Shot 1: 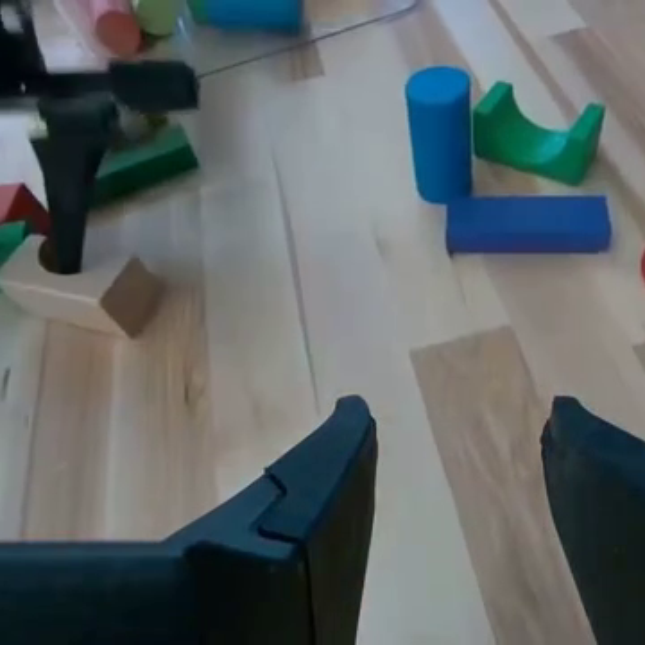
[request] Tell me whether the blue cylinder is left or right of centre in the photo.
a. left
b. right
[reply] b
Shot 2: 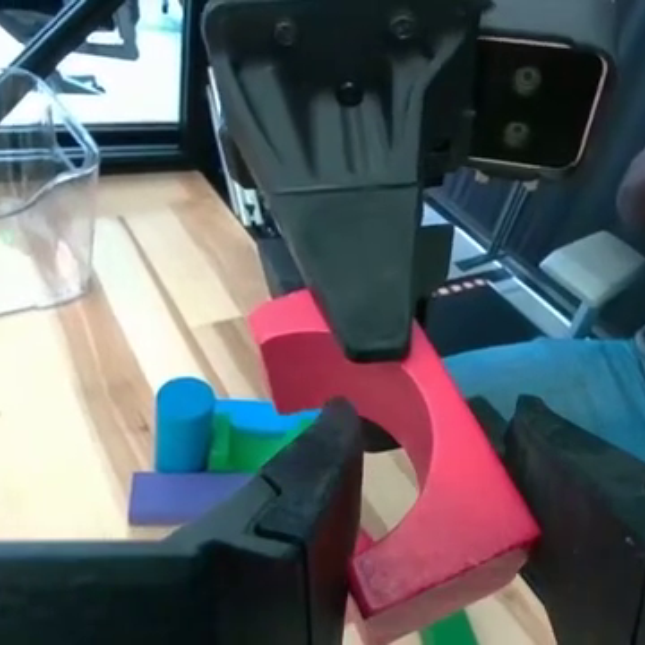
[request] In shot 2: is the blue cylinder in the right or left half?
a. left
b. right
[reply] a
